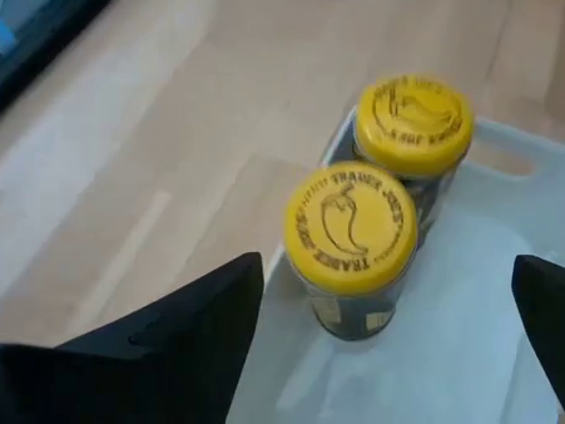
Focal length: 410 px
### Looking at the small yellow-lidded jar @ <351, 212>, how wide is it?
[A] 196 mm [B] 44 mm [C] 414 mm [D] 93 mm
B

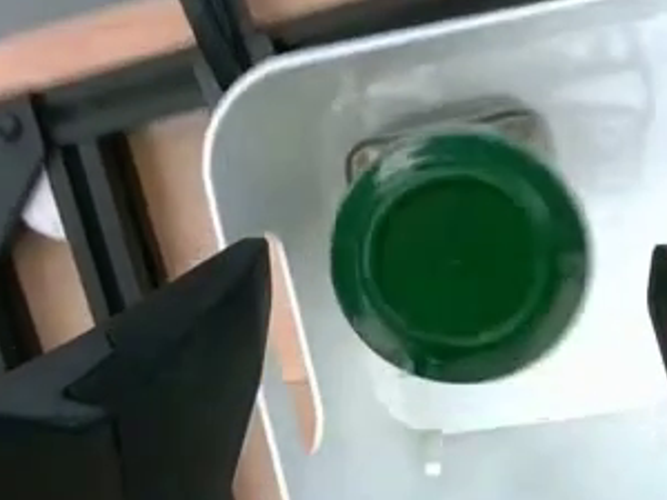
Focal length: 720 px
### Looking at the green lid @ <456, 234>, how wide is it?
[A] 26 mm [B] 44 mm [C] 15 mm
B

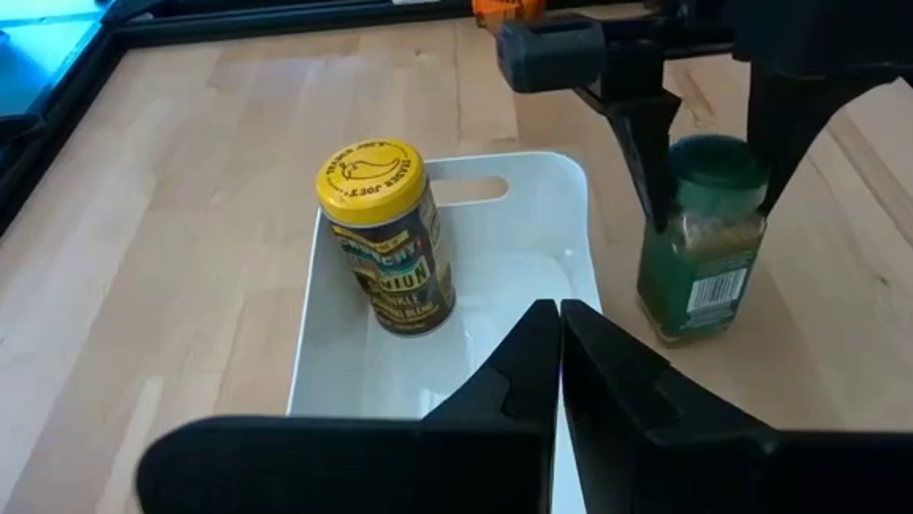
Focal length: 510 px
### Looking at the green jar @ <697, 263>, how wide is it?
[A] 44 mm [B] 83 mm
A

